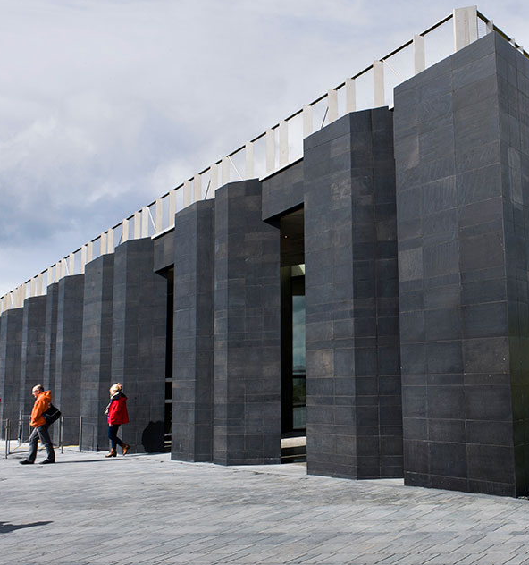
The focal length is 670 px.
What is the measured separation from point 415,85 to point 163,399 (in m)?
14.0

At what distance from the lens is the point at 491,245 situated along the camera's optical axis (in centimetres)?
1153

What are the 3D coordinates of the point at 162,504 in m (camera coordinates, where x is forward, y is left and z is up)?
(10.97, 1.68, -3.64)

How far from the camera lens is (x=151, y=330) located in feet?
75.8

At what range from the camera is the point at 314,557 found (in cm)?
724

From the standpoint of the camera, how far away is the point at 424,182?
41.9 ft

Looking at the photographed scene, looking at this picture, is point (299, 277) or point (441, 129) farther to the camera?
point (299, 277)

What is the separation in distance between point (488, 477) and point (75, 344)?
22.0m

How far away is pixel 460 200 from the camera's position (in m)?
12.1

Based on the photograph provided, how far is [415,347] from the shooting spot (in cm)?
1263

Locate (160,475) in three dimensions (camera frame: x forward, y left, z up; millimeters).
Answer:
(15253, 2376, -4394)

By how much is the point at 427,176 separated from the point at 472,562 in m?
7.70

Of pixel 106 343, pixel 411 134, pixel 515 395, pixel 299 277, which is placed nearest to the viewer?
pixel 515 395

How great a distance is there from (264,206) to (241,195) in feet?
2.46

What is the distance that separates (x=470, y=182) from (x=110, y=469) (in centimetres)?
1108

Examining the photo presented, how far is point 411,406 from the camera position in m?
12.6

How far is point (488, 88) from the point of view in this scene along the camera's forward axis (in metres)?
11.8

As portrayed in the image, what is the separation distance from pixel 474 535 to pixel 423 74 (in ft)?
28.6

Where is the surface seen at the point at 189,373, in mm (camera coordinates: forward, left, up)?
(18763, 2096, -2547)

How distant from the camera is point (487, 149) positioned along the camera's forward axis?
11726mm

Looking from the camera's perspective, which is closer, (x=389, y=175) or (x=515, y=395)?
(x=515, y=395)

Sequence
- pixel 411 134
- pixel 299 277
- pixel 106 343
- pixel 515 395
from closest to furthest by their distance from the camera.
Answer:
pixel 515 395
pixel 411 134
pixel 106 343
pixel 299 277

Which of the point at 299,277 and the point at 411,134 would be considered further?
the point at 299,277
